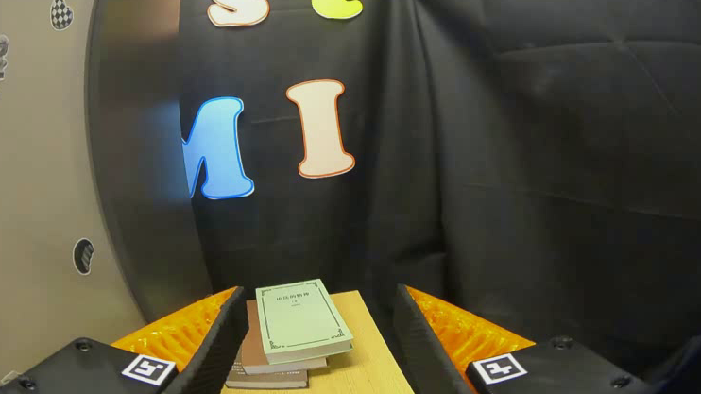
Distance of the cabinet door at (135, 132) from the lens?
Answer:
13.8 inches.
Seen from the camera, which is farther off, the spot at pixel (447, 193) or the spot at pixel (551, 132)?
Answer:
The spot at pixel (447, 193).
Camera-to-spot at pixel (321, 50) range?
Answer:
30.4 inches.
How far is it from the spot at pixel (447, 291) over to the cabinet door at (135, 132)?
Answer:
34.9 inches.
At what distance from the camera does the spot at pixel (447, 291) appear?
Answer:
33.1 inches.
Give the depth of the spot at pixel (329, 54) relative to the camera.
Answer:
30.7 inches.
